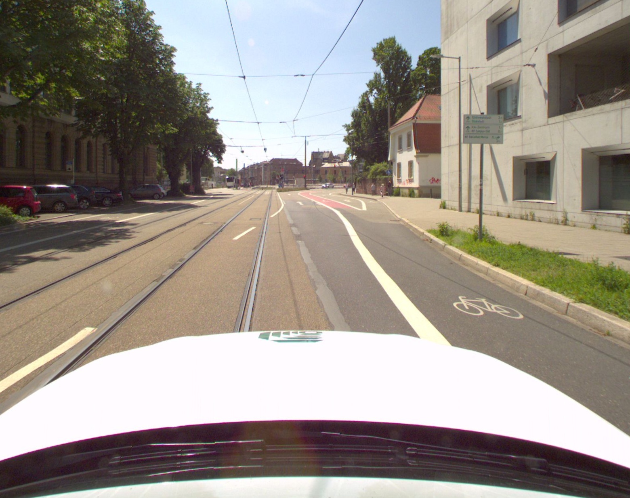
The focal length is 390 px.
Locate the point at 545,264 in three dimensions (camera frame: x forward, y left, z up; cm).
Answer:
(778, -423, -22)

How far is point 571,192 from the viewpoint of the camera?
47.7 feet

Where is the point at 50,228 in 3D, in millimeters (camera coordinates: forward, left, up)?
(12429, 8826, 650)

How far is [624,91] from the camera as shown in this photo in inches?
491

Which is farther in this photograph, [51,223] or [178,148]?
[178,148]

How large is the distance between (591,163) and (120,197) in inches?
1023

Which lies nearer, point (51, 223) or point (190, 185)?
point (51, 223)

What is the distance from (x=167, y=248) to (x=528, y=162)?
15763mm

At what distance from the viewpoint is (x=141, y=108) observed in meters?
26.2

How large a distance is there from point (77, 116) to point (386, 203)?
2576 centimetres

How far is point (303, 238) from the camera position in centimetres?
1112

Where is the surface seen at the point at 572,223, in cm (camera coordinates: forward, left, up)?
(1457, -897, 101)

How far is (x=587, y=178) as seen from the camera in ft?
45.6

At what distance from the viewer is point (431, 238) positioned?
1201 centimetres

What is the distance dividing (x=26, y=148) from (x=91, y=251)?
23998 mm

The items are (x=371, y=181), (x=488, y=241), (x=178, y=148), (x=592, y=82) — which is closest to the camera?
(x=488, y=241)

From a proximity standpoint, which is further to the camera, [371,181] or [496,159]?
[371,181]

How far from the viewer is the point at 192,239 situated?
33.5ft

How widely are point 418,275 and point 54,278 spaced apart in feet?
19.3

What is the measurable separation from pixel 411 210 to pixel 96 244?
774 inches

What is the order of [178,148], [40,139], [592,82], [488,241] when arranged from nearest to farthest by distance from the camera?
[488,241] < [592,82] < [40,139] < [178,148]

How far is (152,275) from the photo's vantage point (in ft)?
20.6

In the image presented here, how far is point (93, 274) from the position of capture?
6241 mm
